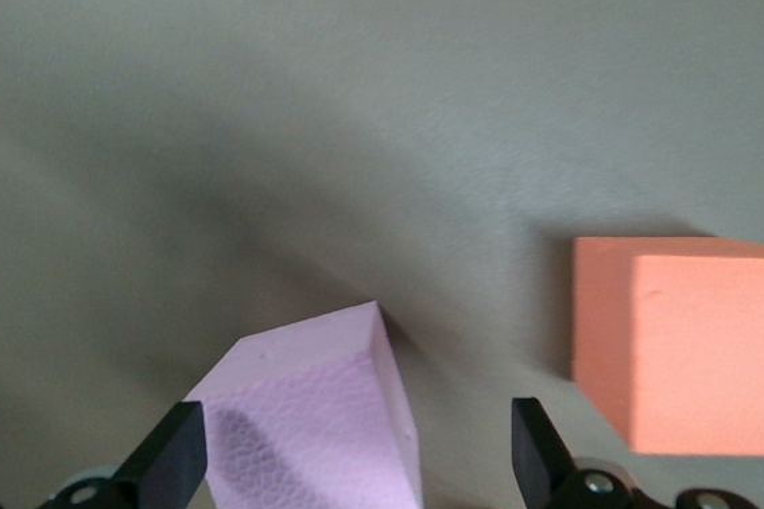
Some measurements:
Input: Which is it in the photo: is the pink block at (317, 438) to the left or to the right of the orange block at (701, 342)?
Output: left
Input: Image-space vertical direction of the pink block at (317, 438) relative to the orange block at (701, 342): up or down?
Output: down
